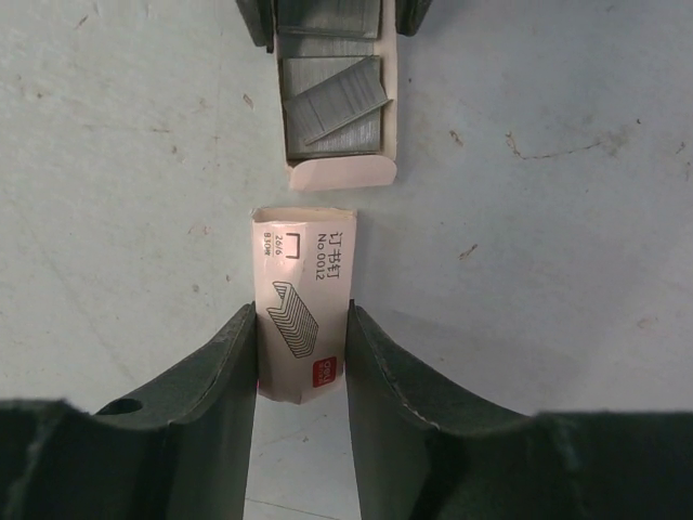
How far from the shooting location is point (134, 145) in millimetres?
128

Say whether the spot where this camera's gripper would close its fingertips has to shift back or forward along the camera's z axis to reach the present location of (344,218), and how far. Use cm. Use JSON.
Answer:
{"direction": "back", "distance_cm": 1.9}

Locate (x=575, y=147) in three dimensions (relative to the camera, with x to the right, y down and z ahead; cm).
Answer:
(7.1, -3.5, 15.2)

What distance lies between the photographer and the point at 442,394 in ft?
0.261

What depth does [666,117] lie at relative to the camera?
6.08 inches

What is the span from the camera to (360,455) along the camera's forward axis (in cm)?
10.7

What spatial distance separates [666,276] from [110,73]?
194 mm

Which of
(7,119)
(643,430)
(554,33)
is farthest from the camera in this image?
(554,33)

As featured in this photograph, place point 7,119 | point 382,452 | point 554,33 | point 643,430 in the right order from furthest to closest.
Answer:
point 554,33 > point 7,119 > point 382,452 > point 643,430

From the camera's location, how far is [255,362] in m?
0.125

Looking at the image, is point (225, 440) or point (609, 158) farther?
point (609, 158)

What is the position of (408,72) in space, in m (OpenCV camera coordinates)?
(0.017, -0.054, 0.135)

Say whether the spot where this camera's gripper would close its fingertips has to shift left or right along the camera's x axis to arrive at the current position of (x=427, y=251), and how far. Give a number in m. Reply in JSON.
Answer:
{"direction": "right", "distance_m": 0.041}

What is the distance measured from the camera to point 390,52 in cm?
12.7

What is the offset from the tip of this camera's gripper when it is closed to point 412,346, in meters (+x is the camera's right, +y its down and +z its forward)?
(0.037, 0.013, 0.017)

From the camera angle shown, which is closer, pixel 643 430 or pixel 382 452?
pixel 643 430

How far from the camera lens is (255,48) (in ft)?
0.411

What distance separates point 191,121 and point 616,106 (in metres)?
0.129

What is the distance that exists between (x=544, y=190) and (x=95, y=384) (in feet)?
0.526

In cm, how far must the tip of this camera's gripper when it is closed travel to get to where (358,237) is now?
3.0

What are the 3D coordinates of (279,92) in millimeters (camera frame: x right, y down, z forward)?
(-18, -45, 123)

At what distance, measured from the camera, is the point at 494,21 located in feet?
0.442

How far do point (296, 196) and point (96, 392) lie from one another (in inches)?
3.72

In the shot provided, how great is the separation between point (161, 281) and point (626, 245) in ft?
0.512

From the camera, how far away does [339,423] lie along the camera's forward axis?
0.172 m

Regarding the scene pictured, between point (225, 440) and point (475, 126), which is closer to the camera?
point (225, 440)

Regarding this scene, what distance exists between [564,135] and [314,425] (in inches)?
5.04
